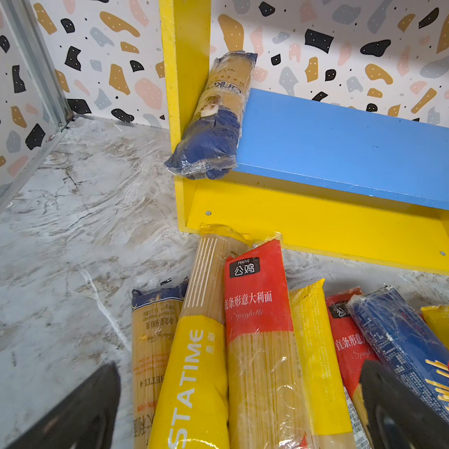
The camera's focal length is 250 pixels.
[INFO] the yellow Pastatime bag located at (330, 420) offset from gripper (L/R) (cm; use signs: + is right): 8.7
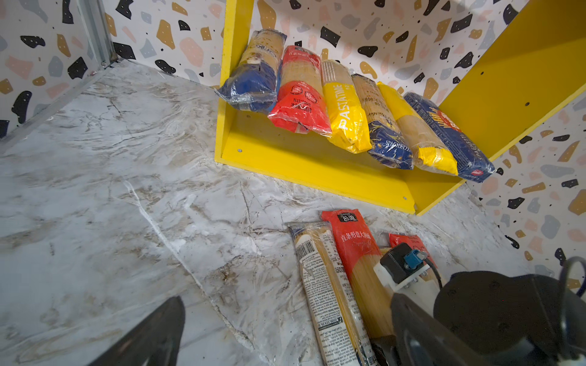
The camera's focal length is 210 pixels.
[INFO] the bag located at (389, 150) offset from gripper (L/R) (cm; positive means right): 15.7
